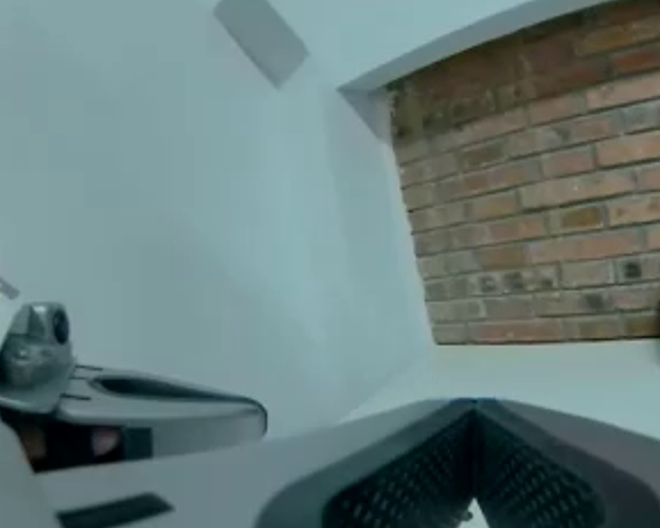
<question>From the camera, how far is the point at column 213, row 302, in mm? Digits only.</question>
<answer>718</answer>
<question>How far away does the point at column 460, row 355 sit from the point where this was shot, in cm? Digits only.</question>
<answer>75.6</answer>
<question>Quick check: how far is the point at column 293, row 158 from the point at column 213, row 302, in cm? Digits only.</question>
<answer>35.8</answer>
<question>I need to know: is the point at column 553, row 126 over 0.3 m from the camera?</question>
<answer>Yes</answer>
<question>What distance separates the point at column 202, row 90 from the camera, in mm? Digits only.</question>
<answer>730</answer>
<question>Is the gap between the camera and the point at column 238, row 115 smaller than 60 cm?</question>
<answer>No</answer>
